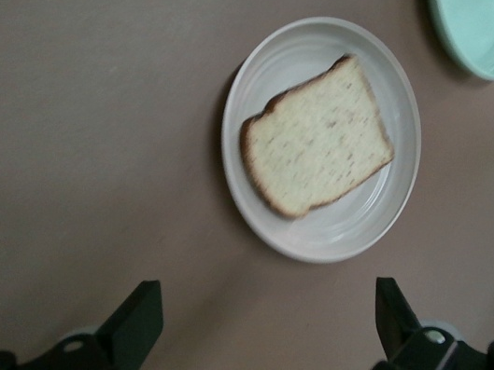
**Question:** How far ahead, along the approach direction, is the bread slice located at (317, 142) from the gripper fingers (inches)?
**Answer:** Approximately 5.6 in

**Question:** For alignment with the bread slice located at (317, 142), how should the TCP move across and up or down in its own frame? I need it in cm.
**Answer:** Right by 2.9 cm, then up by 5.7 cm

